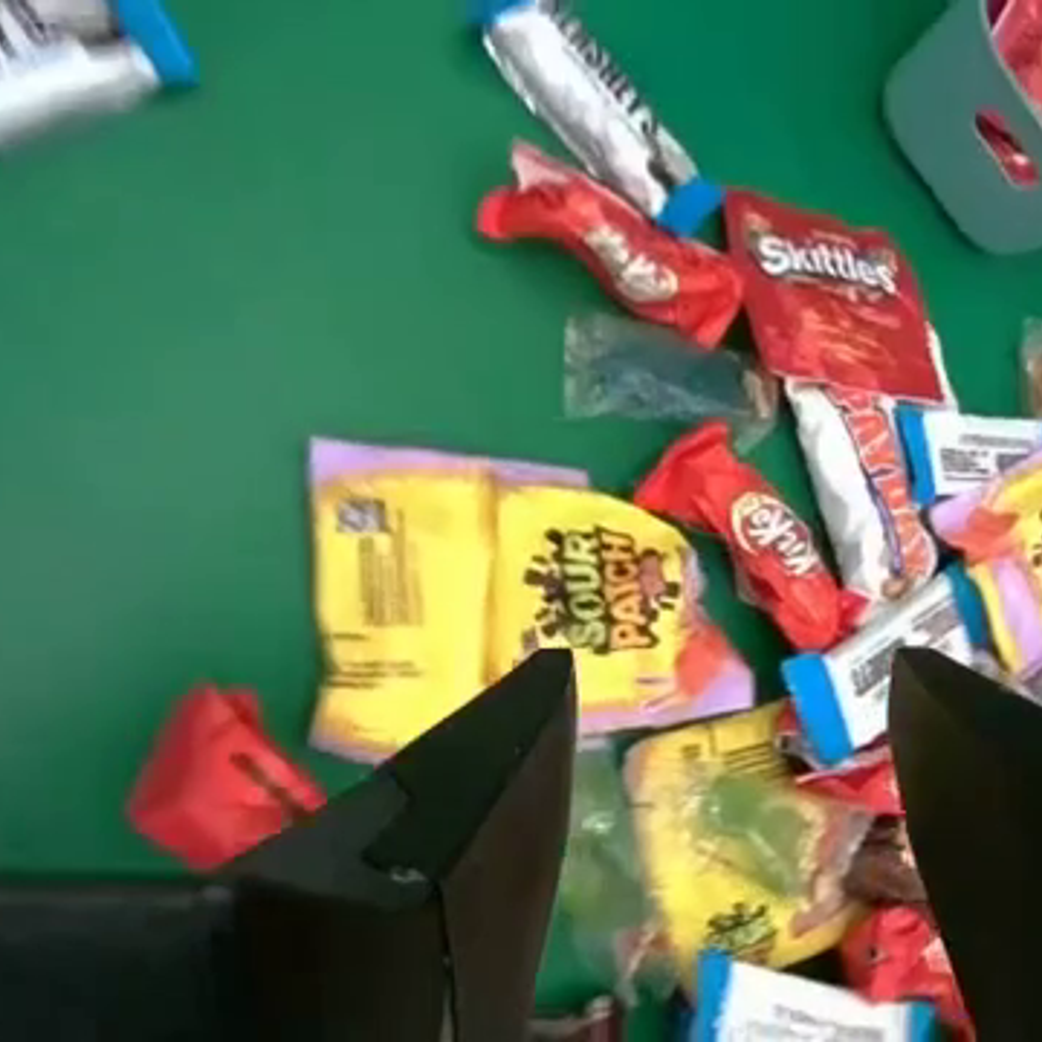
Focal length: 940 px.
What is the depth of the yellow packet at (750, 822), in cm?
26.8
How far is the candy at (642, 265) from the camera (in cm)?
28.9
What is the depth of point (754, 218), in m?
0.317
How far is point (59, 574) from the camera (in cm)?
21.2
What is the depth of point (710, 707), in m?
0.268
